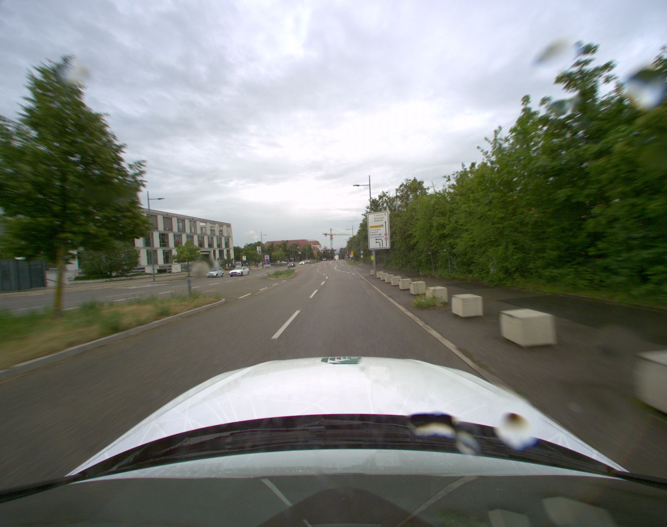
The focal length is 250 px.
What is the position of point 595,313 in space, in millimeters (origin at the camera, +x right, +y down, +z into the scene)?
(5604, 1101, 5426)

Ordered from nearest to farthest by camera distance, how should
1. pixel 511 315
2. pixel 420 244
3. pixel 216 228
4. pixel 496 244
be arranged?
pixel 511 315 → pixel 496 244 → pixel 420 244 → pixel 216 228

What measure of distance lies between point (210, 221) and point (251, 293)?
73.8m

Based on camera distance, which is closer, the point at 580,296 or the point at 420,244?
the point at 580,296

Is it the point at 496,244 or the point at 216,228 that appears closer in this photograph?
the point at 496,244

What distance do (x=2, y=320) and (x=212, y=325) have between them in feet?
17.4

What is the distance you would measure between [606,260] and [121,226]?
565 inches

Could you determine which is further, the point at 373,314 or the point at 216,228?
the point at 216,228

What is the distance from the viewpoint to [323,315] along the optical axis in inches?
277

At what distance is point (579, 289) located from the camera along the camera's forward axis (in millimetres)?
7507

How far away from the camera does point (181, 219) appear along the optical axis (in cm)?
6548

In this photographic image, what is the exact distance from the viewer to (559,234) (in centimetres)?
824

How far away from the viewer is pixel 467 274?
1389 centimetres

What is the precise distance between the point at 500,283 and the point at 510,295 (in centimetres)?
305

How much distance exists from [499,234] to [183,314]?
12461 mm

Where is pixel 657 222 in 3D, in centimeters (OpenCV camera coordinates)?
(792, -98, 619)

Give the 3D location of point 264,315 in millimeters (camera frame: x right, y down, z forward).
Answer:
(-2138, 1518, 7246)

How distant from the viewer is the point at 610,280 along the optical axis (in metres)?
7.34

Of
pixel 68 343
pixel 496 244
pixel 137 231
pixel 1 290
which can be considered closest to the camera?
pixel 68 343

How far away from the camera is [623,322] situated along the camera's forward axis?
4617 mm

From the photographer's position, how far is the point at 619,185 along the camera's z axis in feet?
19.9

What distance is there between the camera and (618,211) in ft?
22.7

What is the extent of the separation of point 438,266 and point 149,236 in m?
18.9
